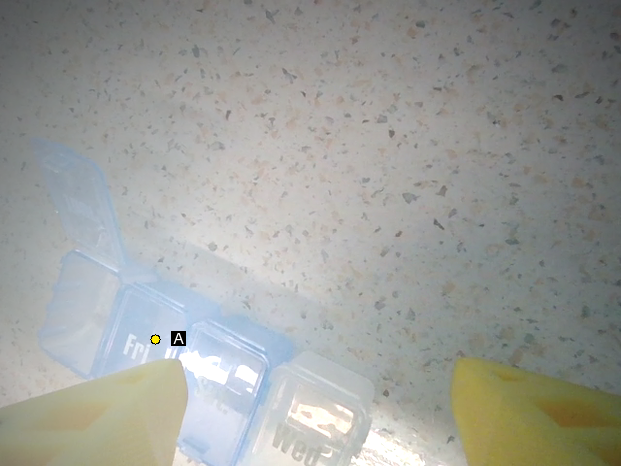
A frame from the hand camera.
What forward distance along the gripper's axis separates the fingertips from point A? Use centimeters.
2.4 cm
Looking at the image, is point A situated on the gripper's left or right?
left
